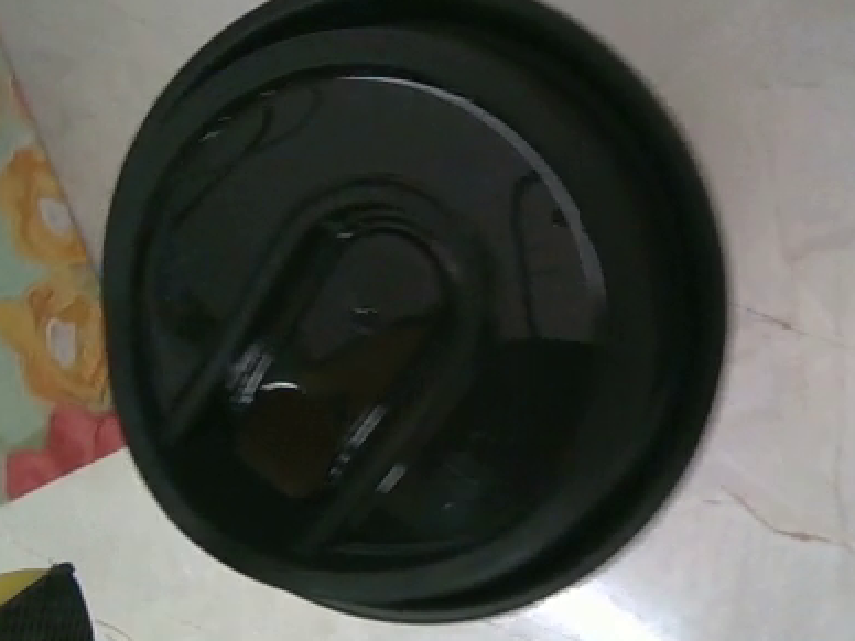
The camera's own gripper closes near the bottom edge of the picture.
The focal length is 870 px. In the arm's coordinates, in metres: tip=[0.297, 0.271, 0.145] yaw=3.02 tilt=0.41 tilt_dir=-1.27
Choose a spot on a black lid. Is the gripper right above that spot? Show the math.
Black lid: pixel (413, 269)
Spot straight below the gripper: (529, 566)
Error right in the image ≈ -0.013 m
Error up in the image ≈ 0.036 m
Image right, in the arm's axes = (cos(yaw), sin(yaw)) = (cos(3.02), sin(3.02)) = (-0.993, 0.121)
Image up, in the arm's axes = (-sin(yaw), cos(yaw)) = (-0.121, -0.993)
Move = error right * image right + error up * image up = -0.013 * (-0.993, 0.121) + 0.036 * (-0.121, -0.993) = (0.009, -0.037) m
New position = tip + move = (0.297, 0.271) + (0.009, -0.037) = (0.306, 0.234) m
Distance to move = sqrt(0.009^2 + (-0.037)^2) = 0.038 m
Lined up (within 0.02 m)? 0.038 >= 0.02, so no
